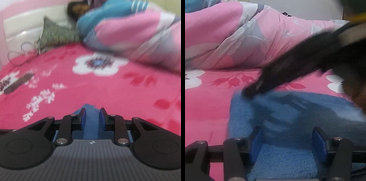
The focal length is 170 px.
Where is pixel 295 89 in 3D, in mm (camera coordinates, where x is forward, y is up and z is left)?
(466, 3, -56)

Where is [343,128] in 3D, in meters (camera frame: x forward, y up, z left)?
(0.178, -0.043, -0.076)

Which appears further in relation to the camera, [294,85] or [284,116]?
[294,85]

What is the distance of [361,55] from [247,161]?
142mm

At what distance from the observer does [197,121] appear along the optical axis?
0.811 feet

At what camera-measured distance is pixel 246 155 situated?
9.2cm

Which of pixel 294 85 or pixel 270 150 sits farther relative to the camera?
pixel 294 85

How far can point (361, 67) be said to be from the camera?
0.159 meters

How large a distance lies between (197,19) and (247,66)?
24.8 centimetres

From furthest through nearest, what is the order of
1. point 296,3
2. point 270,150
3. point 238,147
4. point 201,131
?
point 296,3
point 201,131
point 270,150
point 238,147

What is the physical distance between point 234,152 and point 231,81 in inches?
16.31

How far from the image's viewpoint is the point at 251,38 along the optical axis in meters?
0.553

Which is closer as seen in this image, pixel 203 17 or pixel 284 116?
pixel 284 116

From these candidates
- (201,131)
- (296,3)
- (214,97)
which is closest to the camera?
(201,131)

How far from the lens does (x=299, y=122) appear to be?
0.182 metres

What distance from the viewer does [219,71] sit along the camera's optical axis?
55.5 centimetres

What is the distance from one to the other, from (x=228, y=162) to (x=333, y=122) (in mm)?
145

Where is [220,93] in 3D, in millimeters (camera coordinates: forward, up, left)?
(384, -7, 128)

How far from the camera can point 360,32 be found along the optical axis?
124mm

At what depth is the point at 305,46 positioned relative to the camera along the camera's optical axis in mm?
145

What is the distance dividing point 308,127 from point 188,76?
1.450 ft

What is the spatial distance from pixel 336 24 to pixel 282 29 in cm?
39.3

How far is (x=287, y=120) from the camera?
0.605 ft
